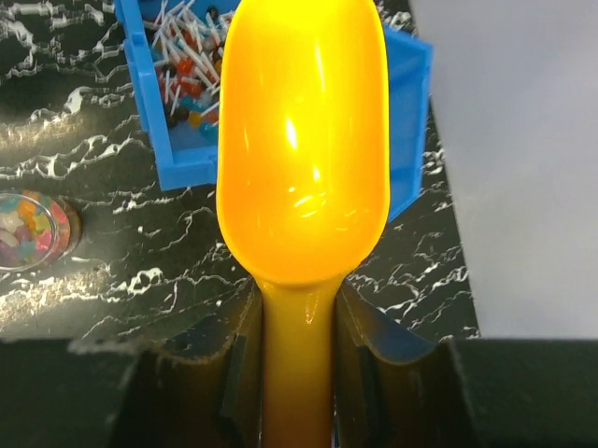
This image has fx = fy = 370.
farther from camera: the spot at pixel x=535, y=193 than the spot at pixel x=115, y=162? (Y/N) -> Y
Tell me the distance between the camera and the spot at pixel x=12, y=331. -> 38.9 cm
Could you estimate how far the spot at pixel x=255, y=115 is from the camera? -> 11.6 cm
